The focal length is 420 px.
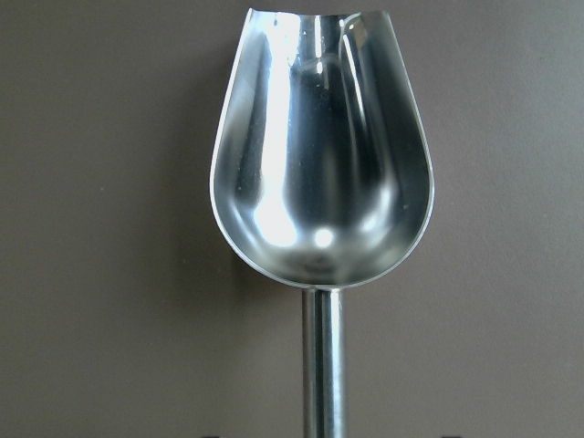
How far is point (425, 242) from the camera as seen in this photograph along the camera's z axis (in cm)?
21.8

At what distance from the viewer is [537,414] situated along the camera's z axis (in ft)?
0.690

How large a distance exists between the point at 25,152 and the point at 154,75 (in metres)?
0.084

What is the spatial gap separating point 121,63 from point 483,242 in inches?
8.51

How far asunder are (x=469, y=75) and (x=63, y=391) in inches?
10.77

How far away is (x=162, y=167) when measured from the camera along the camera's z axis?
0.750ft

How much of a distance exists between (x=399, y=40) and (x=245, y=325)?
171mm

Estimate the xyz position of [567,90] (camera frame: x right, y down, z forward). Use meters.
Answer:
(0.141, -0.066, 0.217)

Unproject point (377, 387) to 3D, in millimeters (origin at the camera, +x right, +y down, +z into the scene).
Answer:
(43, 87, 216)

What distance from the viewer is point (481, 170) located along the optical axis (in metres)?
0.218

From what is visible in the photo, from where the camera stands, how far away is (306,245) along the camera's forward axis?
0.168 meters

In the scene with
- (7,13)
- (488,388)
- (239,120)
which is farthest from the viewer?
(7,13)

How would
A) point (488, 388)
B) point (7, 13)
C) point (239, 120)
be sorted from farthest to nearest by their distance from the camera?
point (7, 13), point (488, 388), point (239, 120)

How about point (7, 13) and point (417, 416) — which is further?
point (7, 13)

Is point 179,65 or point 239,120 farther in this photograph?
point 179,65

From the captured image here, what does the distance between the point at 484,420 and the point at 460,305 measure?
58 millimetres

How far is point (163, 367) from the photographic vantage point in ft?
0.733

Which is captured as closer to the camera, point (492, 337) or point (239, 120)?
point (239, 120)

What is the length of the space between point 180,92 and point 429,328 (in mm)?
182

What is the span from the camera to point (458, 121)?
22.0 centimetres

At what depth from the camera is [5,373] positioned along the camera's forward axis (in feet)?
0.751

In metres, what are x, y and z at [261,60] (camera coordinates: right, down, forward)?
(-0.014, -0.067, 0.181)

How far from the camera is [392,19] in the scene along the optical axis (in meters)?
0.225
